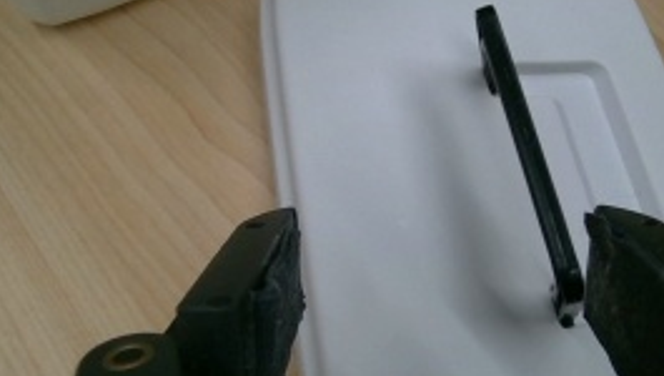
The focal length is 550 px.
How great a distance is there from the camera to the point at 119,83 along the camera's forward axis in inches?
9.10

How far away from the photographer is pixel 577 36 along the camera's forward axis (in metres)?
0.234

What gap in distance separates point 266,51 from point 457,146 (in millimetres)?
84

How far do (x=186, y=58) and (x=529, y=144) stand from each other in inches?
5.87

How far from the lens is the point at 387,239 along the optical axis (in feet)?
0.606

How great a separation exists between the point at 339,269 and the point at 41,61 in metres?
0.148

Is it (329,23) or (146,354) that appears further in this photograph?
(329,23)

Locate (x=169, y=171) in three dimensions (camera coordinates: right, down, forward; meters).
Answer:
(-0.061, -0.006, 0.218)

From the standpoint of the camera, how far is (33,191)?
0.685 feet

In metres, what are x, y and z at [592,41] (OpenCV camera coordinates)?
(0.117, -0.066, 0.234)

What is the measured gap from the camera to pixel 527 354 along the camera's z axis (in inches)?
6.75

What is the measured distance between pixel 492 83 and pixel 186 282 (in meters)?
0.138

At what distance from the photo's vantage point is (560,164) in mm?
209

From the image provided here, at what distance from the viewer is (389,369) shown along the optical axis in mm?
167

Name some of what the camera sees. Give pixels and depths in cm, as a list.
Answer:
- white lid (419, 134): 20.3 cm

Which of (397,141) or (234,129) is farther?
(234,129)

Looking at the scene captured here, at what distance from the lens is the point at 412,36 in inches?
8.73

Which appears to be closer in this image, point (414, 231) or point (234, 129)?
point (414, 231)
